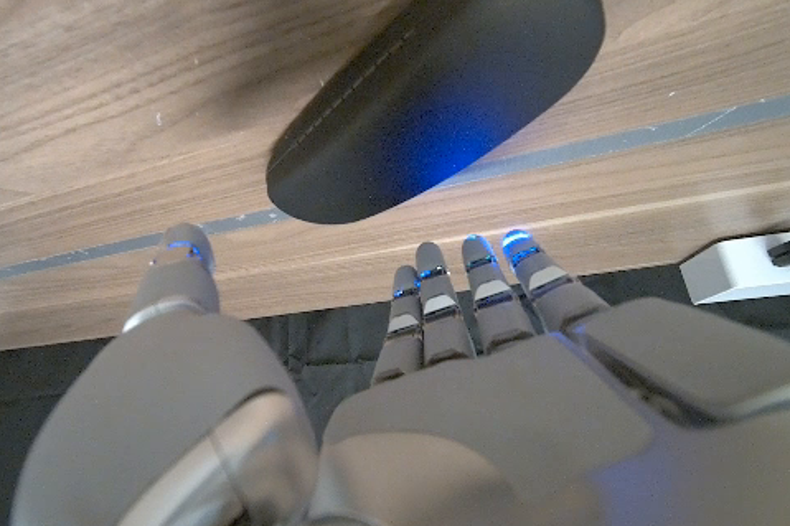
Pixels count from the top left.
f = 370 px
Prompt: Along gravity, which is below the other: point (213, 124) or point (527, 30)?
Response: Point (213, 124)

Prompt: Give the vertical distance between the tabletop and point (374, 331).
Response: 1.9 cm

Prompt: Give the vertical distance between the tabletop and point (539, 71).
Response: 2.8 cm

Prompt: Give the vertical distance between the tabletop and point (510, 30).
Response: 2.8 cm

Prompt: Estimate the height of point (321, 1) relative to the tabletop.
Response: 0.0 cm

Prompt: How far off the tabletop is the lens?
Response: 12.6 cm

